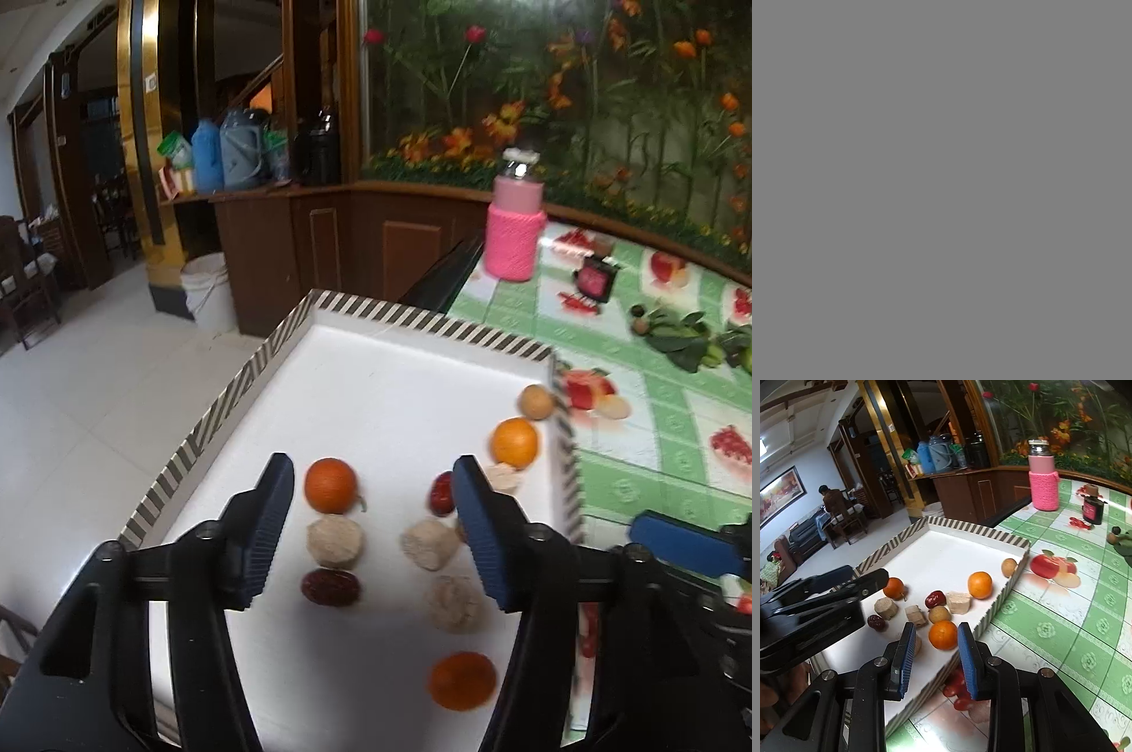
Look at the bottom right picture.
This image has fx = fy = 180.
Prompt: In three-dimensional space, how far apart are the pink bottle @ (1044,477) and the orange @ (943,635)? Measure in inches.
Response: around 16.2 in

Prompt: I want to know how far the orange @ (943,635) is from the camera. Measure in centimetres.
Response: around 17.1 cm

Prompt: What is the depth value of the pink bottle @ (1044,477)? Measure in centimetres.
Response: around 34.0 cm

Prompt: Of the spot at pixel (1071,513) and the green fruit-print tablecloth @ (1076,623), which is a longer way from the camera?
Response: the spot at pixel (1071,513)

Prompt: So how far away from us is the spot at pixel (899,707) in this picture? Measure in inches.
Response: around 5.2 in

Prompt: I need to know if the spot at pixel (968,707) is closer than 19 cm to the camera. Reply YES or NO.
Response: YES

